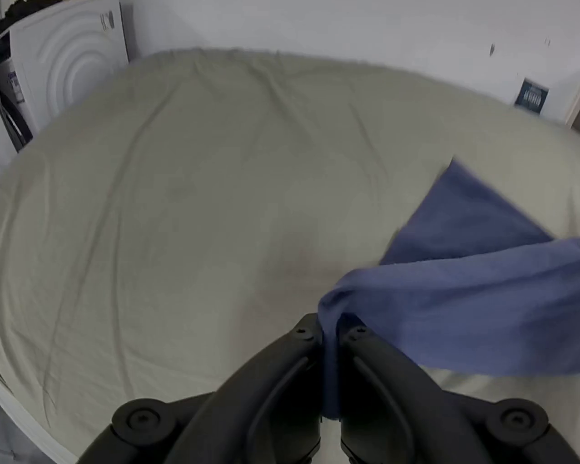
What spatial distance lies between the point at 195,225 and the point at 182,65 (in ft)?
2.338

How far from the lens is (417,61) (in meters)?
0.776

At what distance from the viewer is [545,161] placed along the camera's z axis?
0.453 meters

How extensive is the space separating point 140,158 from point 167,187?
0.346 feet

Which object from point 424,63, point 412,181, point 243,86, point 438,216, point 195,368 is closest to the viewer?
point 195,368

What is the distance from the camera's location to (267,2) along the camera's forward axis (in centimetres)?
71.4

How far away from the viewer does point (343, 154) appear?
1.308ft

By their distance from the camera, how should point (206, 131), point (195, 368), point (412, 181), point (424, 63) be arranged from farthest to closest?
point (424, 63), point (206, 131), point (412, 181), point (195, 368)

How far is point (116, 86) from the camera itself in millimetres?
614

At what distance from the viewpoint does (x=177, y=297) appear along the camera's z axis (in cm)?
25.8

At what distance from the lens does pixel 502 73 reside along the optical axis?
2.250 ft

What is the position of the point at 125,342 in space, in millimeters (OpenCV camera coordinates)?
(-175, 118, 225)

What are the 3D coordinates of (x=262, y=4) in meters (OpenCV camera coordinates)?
(-0.143, -0.854, 0.722)

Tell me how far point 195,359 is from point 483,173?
548mm

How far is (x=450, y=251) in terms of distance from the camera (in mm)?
277

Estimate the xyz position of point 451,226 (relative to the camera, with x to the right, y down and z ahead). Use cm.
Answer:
(21.7, -0.3, 30.4)

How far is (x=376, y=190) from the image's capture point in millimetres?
350

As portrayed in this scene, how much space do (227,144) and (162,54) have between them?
2.771ft

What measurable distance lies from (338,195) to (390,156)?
0.146 metres

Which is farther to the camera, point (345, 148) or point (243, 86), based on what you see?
point (243, 86)

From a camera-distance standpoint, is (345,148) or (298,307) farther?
(345,148)

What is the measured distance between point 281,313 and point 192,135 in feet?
1.137

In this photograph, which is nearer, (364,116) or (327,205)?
(327,205)
